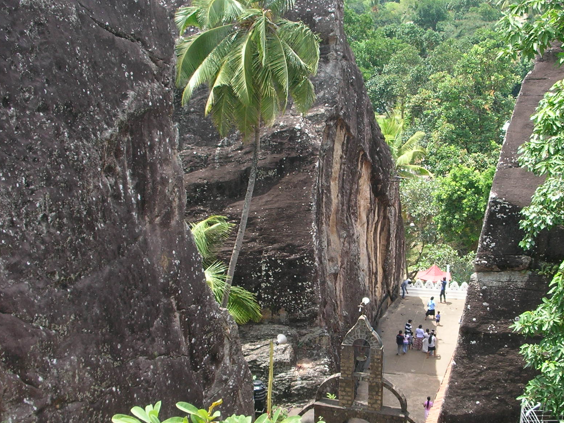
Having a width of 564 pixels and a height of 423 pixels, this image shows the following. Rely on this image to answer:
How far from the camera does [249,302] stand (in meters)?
17.2

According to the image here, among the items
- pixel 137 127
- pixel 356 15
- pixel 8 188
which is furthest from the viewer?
pixel 356 15

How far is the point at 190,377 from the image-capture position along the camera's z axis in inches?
412

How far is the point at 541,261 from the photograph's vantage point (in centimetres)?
1213

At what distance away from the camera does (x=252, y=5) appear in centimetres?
1477

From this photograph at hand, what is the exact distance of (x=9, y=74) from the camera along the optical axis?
7658 millimetres

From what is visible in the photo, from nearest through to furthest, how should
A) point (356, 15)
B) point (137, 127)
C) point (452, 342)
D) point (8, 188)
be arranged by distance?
1. point (8, 188)
2. point (137, 127)
3. point (452, 342)
4. point (356, 15)

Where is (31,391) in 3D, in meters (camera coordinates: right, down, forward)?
(-2.61, 1.88, 7.74)

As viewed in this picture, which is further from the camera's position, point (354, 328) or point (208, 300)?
point (354, 328)

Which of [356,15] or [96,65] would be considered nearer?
[96,65]

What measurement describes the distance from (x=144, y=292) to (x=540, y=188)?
17.8 ft

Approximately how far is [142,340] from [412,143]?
29.4m

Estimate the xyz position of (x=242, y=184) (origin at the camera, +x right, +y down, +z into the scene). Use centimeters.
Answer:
(-99, -70, 1829)

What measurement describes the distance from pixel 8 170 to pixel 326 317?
11.5 metres

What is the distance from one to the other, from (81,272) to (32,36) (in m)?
2.69

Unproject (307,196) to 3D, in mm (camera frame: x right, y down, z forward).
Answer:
(659, -376, 17872)

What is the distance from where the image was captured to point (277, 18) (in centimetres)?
1494

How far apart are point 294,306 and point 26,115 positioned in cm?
1082

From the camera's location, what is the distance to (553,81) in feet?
44.3

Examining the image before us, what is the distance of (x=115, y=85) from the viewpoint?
9131 mm

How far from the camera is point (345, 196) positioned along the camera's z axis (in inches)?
808

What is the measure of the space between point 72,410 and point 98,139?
3.15m

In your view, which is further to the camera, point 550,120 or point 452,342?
point 452,342
